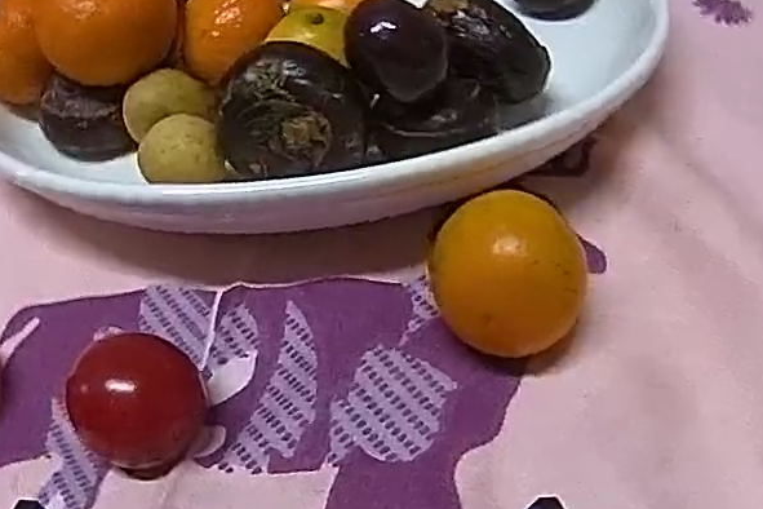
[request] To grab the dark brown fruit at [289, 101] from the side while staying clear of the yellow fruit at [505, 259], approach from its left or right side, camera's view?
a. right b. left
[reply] b
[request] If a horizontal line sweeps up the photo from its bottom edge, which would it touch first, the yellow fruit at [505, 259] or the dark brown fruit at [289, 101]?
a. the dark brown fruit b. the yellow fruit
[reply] b
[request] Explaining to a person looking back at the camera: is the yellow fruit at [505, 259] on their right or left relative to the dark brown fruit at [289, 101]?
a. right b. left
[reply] b
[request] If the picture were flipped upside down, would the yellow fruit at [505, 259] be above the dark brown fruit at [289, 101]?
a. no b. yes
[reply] b
